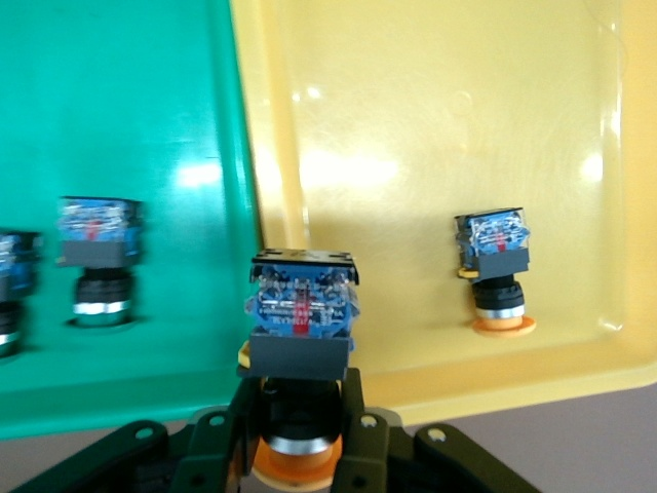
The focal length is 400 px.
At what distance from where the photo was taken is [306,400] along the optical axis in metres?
0.136

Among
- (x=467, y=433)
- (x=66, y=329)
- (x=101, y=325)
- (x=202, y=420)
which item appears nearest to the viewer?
(x=202, y=420)

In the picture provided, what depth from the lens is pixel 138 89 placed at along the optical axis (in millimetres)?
239

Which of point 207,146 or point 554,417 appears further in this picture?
point 554,417

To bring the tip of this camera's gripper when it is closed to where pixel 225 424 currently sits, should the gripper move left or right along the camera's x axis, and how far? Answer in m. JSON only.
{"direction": "left", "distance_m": 0.020}

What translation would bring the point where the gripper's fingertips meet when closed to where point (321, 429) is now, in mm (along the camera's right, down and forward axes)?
(8, 2, -30)

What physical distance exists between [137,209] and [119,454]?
0.557ft

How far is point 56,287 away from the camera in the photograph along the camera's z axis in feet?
0.820

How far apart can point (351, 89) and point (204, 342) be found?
7.41 inches

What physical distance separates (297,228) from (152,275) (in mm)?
99

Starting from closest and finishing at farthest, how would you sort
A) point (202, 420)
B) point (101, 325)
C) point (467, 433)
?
point (202, 420) < point (101, 325) < point (467, 433)

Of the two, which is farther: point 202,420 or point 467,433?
point 467,433

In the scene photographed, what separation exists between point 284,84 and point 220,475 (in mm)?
216

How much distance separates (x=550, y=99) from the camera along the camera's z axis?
10.18 inches

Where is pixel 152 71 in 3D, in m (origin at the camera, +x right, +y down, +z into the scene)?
(-0.108, -0.107, 0.239)

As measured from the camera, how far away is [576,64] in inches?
10.11

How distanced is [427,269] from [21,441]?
0.958 feet

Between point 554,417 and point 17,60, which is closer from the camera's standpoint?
point 17,60

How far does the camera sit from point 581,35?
0.836 ft

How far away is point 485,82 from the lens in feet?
0.835

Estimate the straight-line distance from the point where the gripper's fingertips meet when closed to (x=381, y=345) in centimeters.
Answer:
11.5

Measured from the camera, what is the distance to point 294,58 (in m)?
0.244

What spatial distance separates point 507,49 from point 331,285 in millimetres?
214

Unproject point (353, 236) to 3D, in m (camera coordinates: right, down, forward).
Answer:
(0.015, -0.007, 0.260)

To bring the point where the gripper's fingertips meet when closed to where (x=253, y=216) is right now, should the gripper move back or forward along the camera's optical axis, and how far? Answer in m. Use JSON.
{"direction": "forward", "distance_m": 0.067}

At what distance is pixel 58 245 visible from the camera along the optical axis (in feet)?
0.810

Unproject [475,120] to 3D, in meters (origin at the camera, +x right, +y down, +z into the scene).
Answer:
(0.094, -0.083, 0.257)
